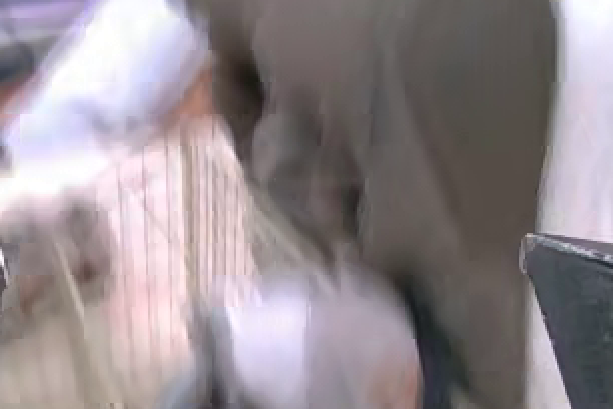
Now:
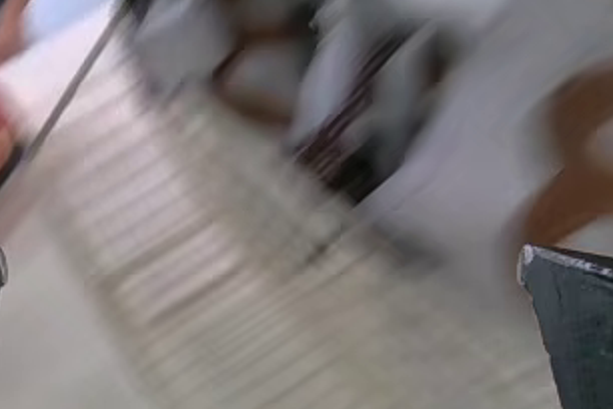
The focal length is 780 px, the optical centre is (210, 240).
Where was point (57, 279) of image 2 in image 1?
out of view
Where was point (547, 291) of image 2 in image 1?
on the gripper
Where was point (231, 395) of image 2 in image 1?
out of view
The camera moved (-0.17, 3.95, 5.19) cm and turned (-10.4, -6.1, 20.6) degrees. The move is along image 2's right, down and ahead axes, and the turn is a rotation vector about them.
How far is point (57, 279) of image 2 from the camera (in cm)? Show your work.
Same point in image 1: out of view, so can't triangulate
Depth by eye ≈ 46.9 cm
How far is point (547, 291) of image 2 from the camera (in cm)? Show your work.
Same point in image 1: it moves with the camera, so can't triangulate
Depth by eye ≈ 9.8 cm
